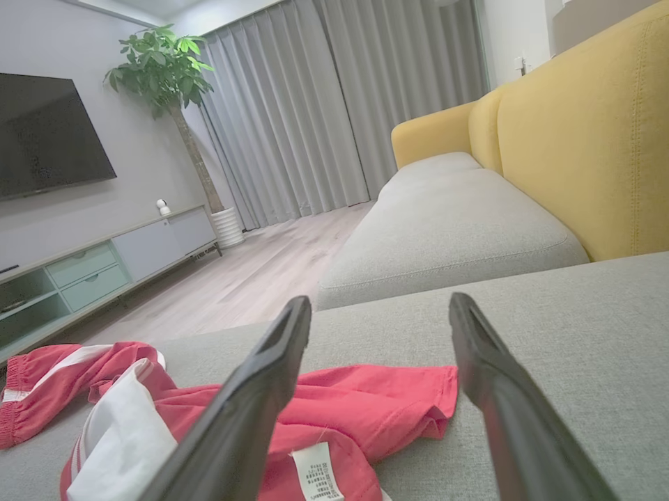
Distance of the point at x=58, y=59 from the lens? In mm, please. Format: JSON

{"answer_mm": 2704}

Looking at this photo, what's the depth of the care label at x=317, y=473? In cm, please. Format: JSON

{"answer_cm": 19.2}

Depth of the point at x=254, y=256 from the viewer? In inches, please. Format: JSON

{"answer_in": 114.9}

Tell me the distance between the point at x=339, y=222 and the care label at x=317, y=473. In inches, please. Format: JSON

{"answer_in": 122.9}

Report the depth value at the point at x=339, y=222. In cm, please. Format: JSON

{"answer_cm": 328.8}

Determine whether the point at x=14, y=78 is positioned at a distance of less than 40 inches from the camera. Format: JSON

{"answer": false}

